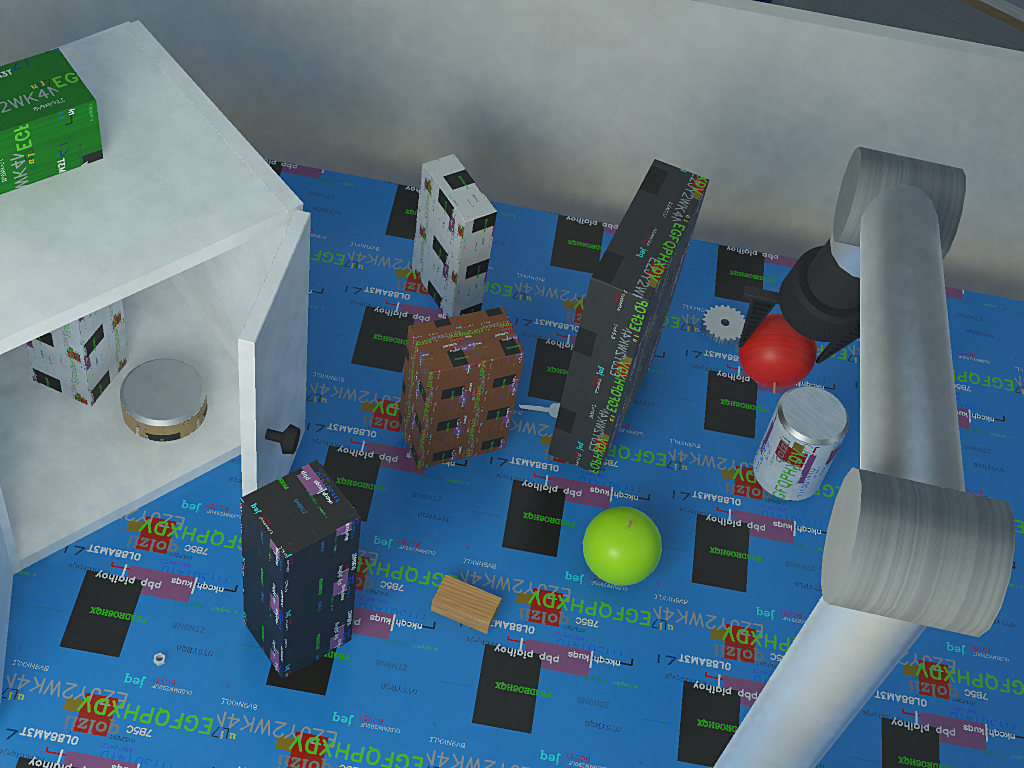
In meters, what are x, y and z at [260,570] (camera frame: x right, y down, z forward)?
(-0.217, 0.161, 1.343)

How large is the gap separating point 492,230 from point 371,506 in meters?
0.31

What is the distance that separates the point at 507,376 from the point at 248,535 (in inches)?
12.77

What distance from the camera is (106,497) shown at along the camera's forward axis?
1517 millimetres

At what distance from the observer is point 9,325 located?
123.9 centimetres

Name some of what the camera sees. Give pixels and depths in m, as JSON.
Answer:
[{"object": "box", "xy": [452, 236], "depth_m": 1.633}, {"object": "gear", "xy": [717, 324], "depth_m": 1.756}]

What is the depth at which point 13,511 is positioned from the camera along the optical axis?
1495 mm

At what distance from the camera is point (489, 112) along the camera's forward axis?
184.6cm

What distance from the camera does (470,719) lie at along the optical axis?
1.44 m

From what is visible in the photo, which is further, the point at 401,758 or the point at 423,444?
the point at 423,444

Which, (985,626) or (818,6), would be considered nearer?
(985,626)

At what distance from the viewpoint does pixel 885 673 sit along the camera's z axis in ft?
2.93

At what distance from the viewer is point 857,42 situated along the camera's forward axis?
1.69 m

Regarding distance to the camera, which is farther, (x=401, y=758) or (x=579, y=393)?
(x=579, y=393)

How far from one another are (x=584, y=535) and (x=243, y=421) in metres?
0.37

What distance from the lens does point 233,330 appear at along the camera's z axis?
62.95 inches

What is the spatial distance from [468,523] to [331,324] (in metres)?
0.29

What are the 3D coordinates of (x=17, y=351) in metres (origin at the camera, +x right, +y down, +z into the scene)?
(-0.511, -0.034, 1.609)
